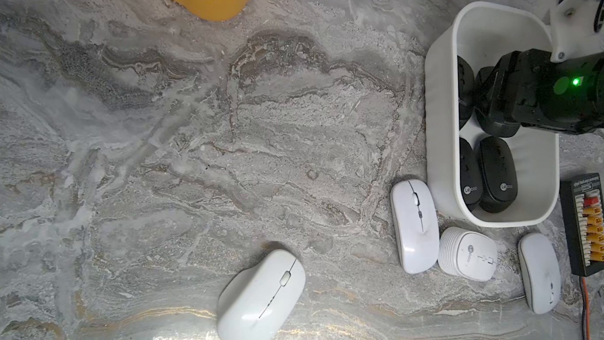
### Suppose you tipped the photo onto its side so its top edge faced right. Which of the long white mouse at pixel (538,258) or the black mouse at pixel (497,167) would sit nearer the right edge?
the black mouse

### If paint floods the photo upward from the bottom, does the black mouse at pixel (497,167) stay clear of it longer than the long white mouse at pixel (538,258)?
yes

